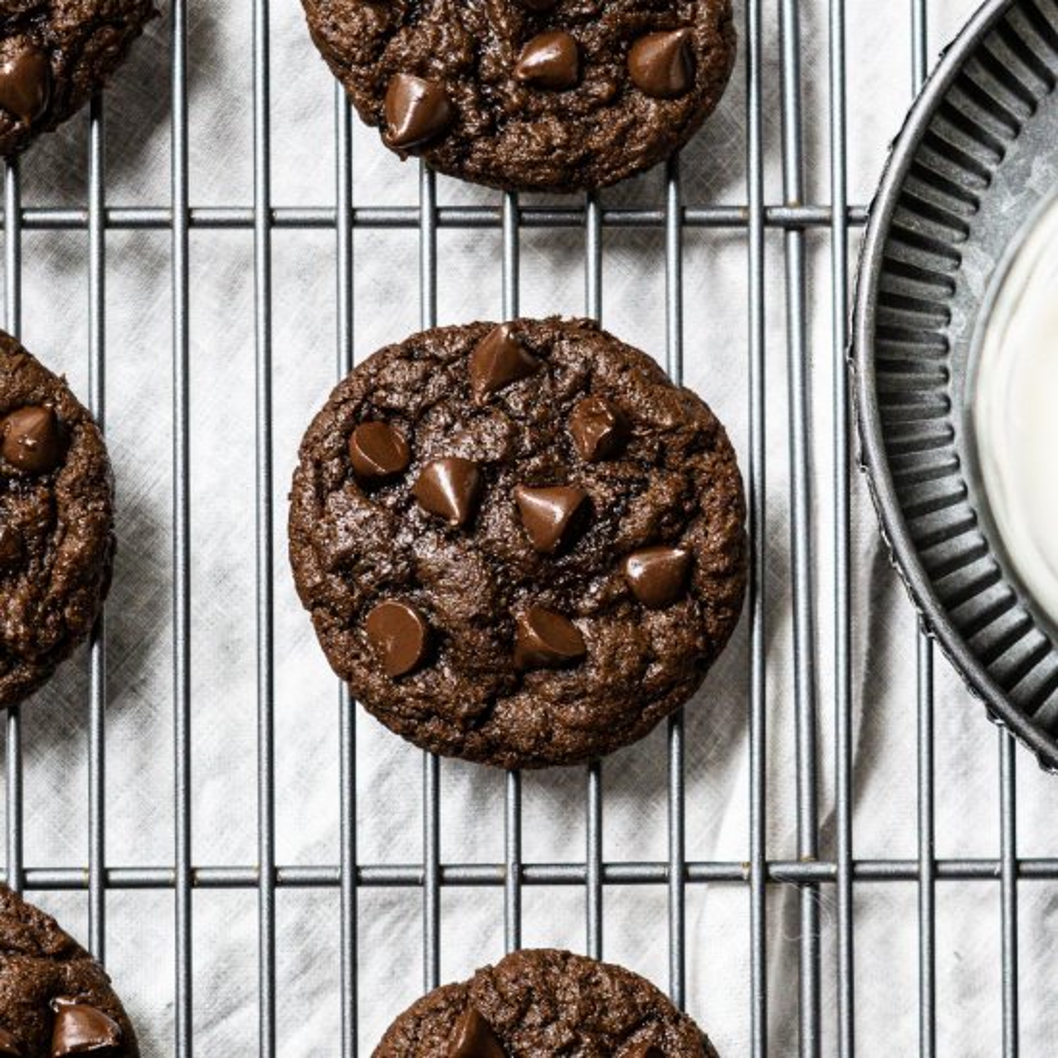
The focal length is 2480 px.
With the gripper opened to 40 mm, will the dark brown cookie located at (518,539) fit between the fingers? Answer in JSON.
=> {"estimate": false}
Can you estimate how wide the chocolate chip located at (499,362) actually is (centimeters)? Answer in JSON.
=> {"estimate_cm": 1.1}
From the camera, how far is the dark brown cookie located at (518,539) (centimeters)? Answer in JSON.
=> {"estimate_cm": 37.1}
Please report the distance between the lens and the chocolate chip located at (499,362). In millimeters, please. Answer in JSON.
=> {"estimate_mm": 371}
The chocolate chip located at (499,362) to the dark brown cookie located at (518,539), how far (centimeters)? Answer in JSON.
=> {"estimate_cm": 2.7}
